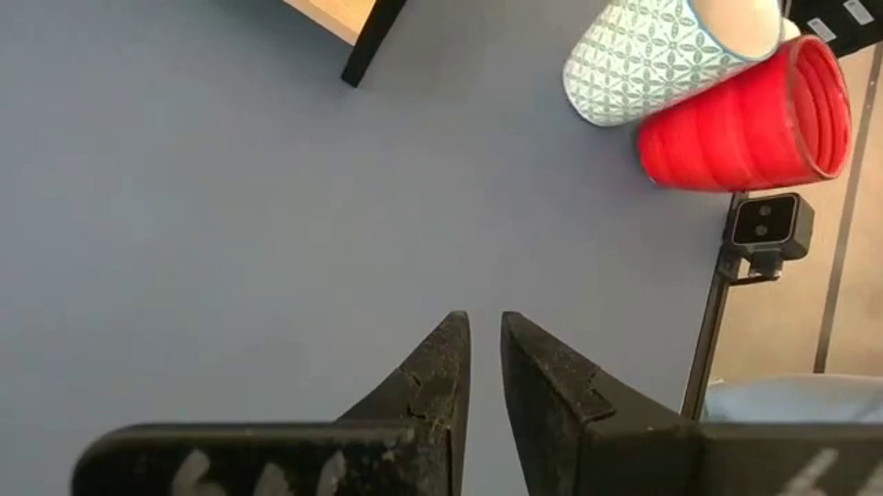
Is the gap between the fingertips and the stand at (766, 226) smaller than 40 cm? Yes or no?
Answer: yes
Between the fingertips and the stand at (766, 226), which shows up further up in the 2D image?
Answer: the stand at (766, 226)
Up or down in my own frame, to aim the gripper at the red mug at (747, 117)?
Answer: up
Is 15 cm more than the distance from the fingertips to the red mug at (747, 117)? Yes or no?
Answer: no
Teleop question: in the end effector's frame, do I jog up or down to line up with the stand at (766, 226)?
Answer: down
